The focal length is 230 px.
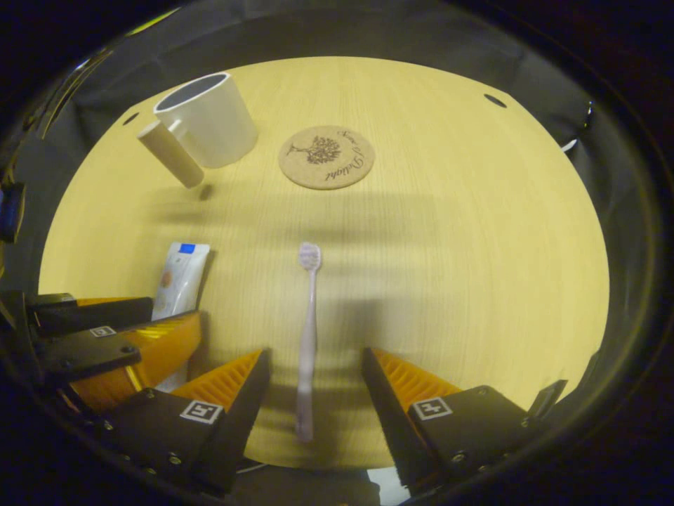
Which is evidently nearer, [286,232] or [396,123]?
[286,232]

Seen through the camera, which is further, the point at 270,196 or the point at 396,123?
the point at 396,123

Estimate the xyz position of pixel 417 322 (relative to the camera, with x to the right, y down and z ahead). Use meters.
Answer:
(0.063, 0.060, 0.158)

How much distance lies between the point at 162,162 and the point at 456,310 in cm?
27.3

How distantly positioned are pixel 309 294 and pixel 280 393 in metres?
0.097

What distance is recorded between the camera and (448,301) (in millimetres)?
162

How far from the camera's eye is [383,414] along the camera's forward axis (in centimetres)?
8.6

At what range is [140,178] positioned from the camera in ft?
0.690

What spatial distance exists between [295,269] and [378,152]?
156 mm

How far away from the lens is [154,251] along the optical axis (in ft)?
0.585

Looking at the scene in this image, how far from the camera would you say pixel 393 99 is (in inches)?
9.52

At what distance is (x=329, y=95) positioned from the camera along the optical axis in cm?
24.6

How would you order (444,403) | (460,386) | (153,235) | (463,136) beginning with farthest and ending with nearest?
(463,136)
(153,235)
(460,386)
(444,403)

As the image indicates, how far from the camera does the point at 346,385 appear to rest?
5.68 inches

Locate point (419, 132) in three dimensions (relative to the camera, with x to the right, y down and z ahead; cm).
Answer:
(10.1, -16.0, 21.7)

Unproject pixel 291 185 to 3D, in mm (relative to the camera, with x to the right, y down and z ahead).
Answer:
(-41, -70, 196)

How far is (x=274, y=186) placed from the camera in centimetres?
19.6

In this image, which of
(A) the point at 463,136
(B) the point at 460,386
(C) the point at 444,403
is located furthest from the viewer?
(A) the point at 463,136

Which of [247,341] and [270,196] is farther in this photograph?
[270,196]

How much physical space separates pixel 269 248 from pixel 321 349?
0.100 m

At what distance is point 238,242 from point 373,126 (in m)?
0.208

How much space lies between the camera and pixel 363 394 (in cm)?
14.1

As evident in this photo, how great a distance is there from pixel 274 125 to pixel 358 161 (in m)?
0.124
